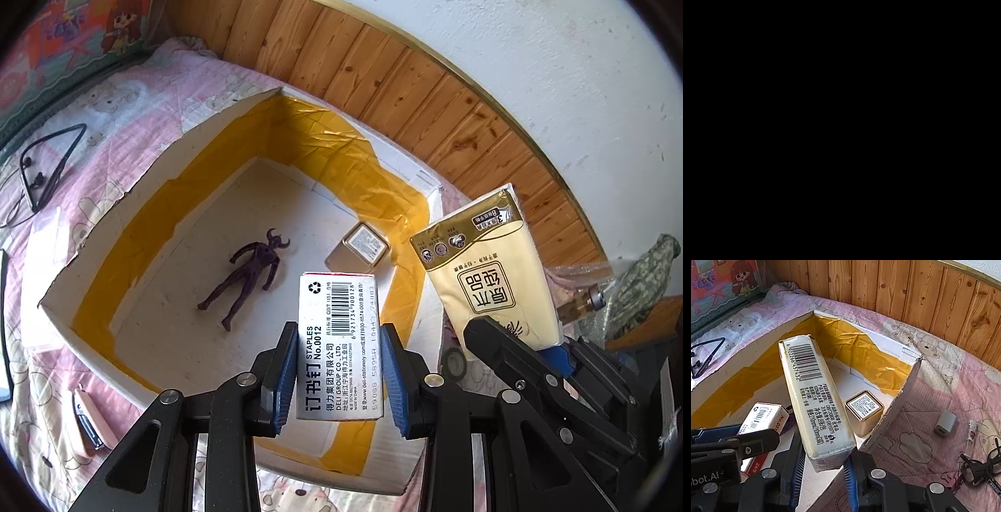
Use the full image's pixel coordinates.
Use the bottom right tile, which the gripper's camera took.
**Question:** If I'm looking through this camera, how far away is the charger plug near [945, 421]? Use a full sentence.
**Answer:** The range from the camera to the charger plug near [945, 421] is 31.8 cm.

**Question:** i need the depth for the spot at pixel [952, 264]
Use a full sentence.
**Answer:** Judging by eye, the spot at pixel [952, 264] is 36.3 cm from the camera.

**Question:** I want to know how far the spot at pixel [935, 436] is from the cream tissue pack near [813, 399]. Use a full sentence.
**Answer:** The vector from the spot at pixel [935, 436] to the cream tissue pack near [813, 399] has a length of 29.6 cm.

